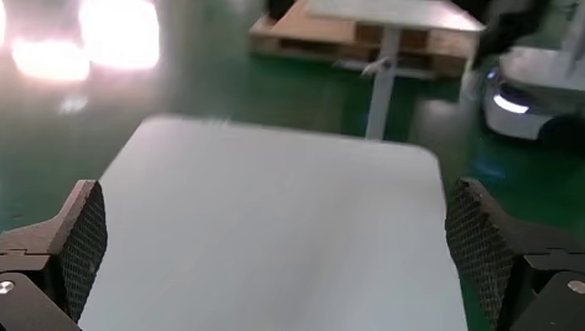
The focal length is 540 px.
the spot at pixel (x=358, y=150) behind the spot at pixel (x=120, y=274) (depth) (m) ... 0.35
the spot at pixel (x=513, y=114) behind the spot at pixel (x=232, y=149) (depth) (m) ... 1.40
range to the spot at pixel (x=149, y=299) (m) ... 0.69
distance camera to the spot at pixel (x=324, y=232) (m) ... 0.85
